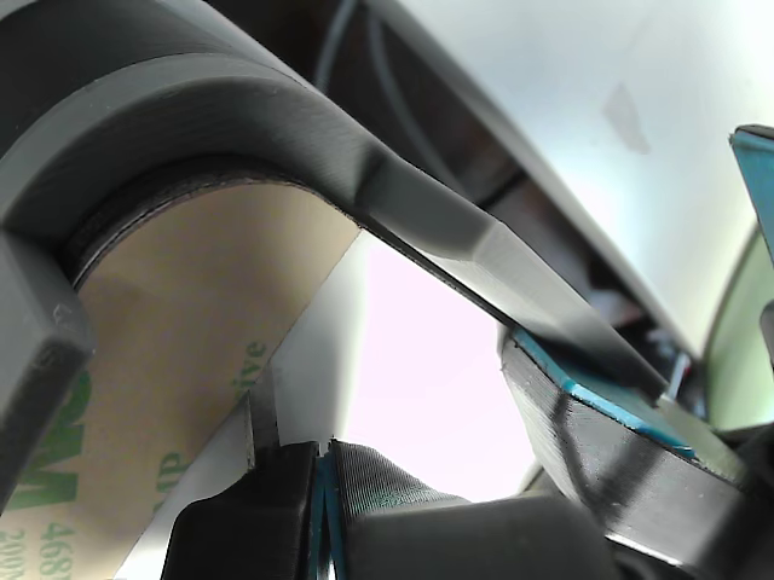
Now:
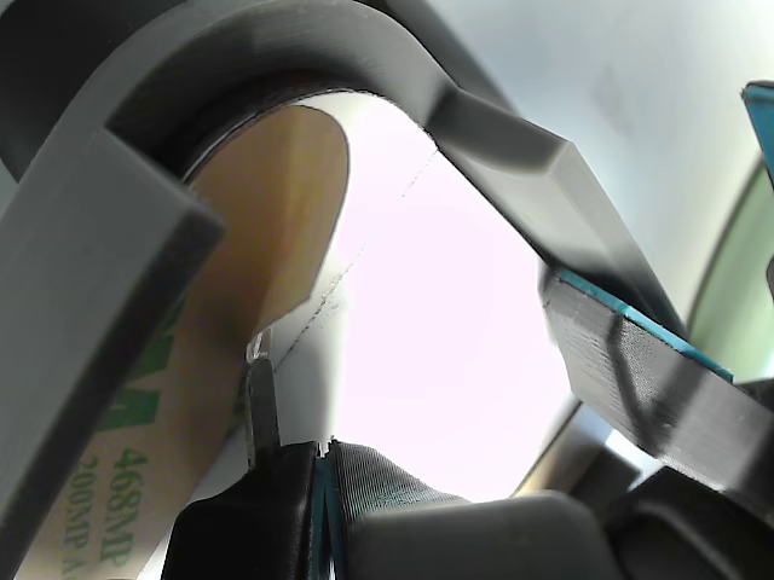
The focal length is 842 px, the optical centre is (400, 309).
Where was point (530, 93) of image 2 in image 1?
[535, 114]
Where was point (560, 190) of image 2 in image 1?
[491, 272]
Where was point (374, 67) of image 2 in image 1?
[289, 143]
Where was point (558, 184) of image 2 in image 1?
[487, 266]
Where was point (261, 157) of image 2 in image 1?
[156, 254]
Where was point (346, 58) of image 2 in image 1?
[257, 136]
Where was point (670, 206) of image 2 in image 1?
[689, 223]
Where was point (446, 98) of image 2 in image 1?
[376, 168]
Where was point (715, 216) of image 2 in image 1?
[737, 233]
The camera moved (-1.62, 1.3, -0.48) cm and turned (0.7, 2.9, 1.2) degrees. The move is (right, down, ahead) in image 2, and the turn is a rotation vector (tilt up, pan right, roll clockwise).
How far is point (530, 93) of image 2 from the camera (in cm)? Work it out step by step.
Same point in image 1: (535, 114)
Lens distortion: too large to triangulate
Depth by eye: about 30.3 cm
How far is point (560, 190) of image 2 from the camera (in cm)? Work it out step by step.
Same point in image 1: (491, 272)
Lens distortion: small
With the camera's turn undone = (491, 272) rotated by (-0.7, -2.9, -1.2) degrees = (447, 281)
Shift in x = 447 - 560 = -113 px
Pixels from centre = 447 - 400 = 47 px
Depth = (focal length * move right - pixels from centre * move ahead) / shift = (842 * (-1.62) - 47 * (-0.48)) / (-113) = (-1364.04 - (-22.56)) / (-113) = -1341.48 / (-113) = 11.9 cm
